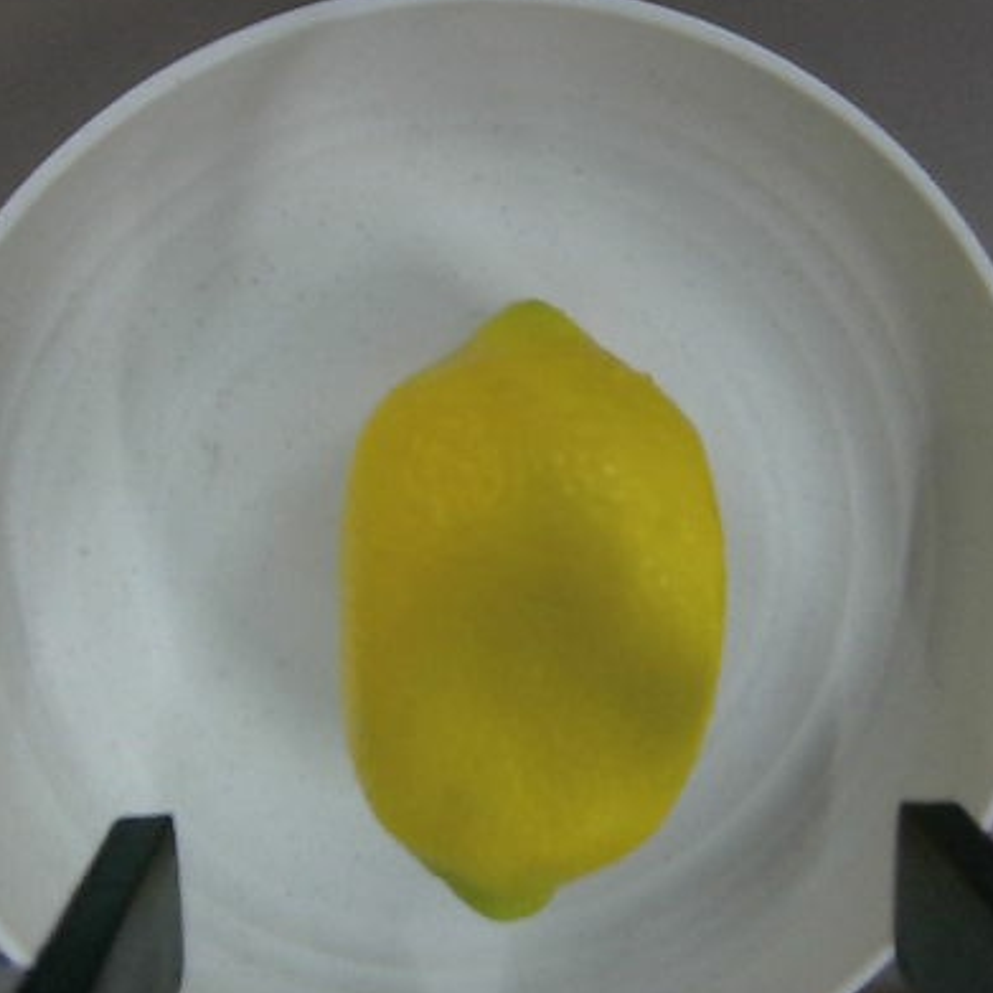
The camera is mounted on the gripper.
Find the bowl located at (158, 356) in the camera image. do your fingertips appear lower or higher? Lower
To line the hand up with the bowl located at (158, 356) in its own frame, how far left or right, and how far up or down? Left 6.0cm, up 6.2cm
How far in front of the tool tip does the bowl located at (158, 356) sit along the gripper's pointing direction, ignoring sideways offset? About 4.9cm
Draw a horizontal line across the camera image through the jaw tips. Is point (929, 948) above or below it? Below
